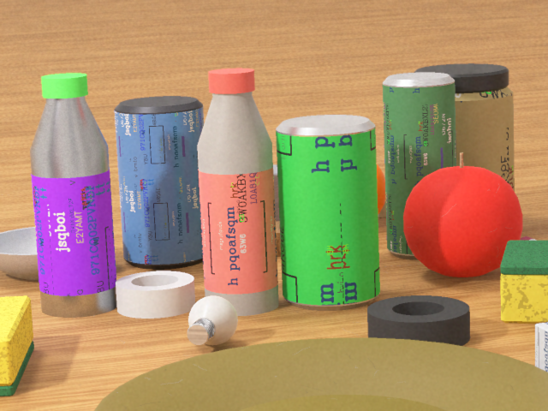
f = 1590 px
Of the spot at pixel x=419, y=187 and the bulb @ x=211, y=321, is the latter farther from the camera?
no
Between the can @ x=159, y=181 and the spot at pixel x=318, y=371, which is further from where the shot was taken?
the can @ x=159, y=181
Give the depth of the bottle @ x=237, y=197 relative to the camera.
40.5in
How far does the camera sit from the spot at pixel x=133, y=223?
46.4in
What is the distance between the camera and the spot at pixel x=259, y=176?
40.6in
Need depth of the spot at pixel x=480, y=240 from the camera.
42.6in
